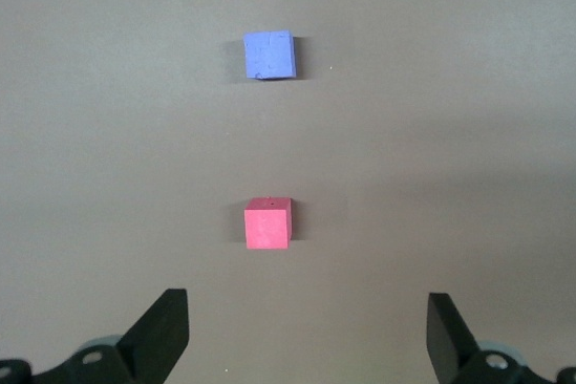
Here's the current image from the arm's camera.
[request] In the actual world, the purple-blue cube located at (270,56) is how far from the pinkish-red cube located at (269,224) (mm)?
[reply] 233
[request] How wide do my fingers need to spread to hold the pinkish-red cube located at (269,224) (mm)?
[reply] 67
